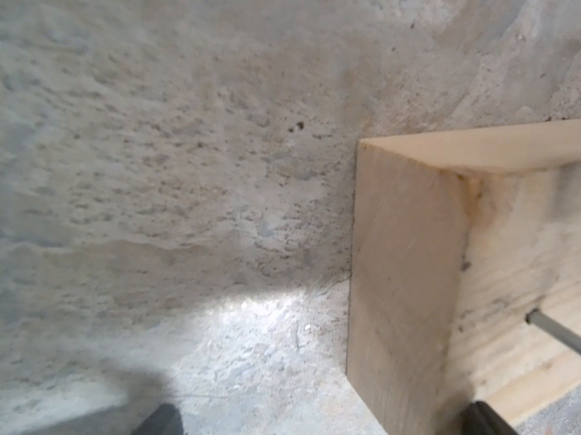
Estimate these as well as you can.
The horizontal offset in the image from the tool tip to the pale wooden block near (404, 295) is 2.0 cm to the right.
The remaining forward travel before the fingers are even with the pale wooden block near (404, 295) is 0.9 cm.
